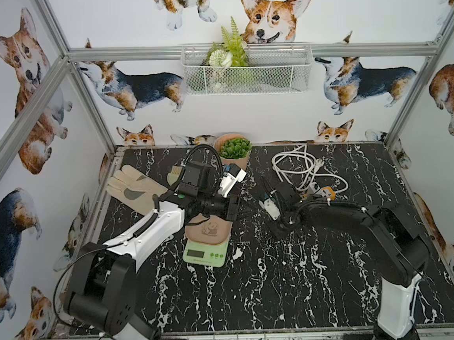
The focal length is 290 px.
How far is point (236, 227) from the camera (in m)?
0.994
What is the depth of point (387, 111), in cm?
115.6
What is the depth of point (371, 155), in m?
1.214
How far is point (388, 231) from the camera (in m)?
0.576
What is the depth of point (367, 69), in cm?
102.7
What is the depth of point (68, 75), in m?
0.967
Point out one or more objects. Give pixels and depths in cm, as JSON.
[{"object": "green electronic scale", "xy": [194, 253], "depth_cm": 91.4}, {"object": "artificial fern with flower", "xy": [231, 53], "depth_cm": 83.3}, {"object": "beige work glove", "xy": [130, 187], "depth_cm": 109.0}, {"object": "pink pot with green plant", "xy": [233, 148], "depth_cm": 104.4}, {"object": "white power strip cable", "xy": [298, 167], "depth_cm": 117.3}]
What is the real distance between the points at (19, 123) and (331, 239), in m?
0.945
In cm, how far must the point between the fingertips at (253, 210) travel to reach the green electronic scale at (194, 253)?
25.3
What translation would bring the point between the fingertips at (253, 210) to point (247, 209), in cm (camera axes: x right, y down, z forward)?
-1.6, 0.0, 1.1
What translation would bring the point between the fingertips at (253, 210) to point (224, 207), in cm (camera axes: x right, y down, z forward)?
-7.9, -1.5, -6.3
